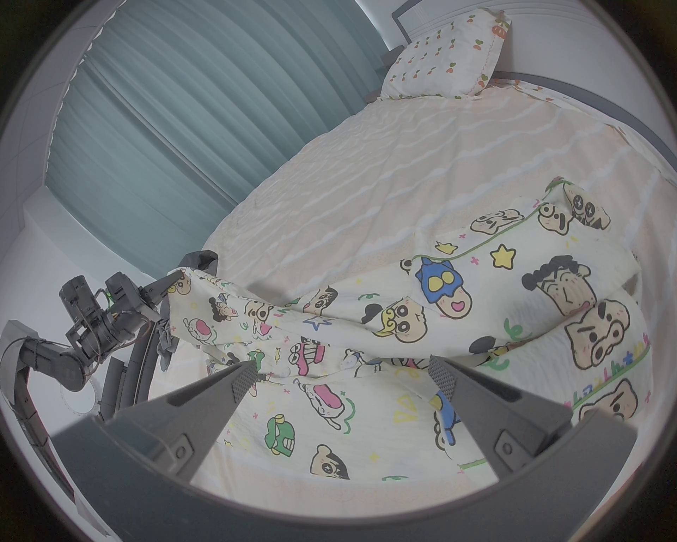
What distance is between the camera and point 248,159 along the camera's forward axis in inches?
46.81

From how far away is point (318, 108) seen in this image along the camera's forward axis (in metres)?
1.04

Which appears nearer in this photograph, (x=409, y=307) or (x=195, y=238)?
(x=409, y=307)

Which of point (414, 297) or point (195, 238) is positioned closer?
point (414, 297)

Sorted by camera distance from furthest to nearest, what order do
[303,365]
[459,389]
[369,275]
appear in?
[369,275], [303,365], [459,389]

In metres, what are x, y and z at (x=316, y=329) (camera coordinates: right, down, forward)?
(-0.021, 0.055, 0.168)

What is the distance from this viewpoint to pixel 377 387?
12.9cm

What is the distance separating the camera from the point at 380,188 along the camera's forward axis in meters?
0.29

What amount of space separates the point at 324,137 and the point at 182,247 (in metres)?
1.75

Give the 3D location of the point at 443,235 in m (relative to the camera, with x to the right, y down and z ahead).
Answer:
(0.115, -0.040, 0.181)

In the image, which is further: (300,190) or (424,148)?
(300,190)

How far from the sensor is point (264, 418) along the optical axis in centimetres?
16.9

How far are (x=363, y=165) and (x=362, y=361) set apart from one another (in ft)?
1.31

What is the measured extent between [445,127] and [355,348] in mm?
438

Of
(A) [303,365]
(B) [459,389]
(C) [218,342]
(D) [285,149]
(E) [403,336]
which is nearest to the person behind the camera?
(B) [459,389]

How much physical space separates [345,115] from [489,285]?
5.053ft

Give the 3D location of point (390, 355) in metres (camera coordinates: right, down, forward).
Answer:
(0.041, 0.066, 0.133)

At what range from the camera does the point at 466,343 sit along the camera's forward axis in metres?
0.10

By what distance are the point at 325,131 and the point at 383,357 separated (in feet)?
5.02

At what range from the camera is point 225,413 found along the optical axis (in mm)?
57

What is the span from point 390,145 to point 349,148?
0.607ft

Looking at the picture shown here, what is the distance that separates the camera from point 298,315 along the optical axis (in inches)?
7.36

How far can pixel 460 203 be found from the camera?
0.606 feet
